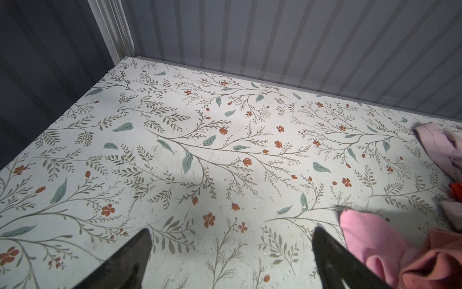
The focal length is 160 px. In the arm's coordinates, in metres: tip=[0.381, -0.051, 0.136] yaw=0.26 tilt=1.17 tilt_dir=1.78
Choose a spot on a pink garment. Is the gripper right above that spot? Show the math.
Pink garment: at (376, 244)
Spot straight below the gripper: (217, 265)
Gap right in the picture ≈ 0.216 m
Gap up in the picture ≈ 0.023 m
Picture right, in the arm's axes = (cos(yaw), sin(yaw)) = (cos(0.26), sin(0.26)) = (0.966, 0.257)
Picture up, in the arm's axes = (-sin(yaw), cos(yaw)) = (-0.257, 0.966)
Move = gap right * picture right + gap up * picture up = 0.216 * (0.966, 0.257) + 0.023 * (-0.257, 0.966) = (0.203, 0.078) m
Goal = tip + move = (0.381, -0.051) + (0.203, 0.078) = (0.584, 0.027) m
Length of the move = sqrt(0.203^2 + 0.078^2) = 0.217 m
Lined up (within 0.02 m)? 0.217 >= 0.02, so no
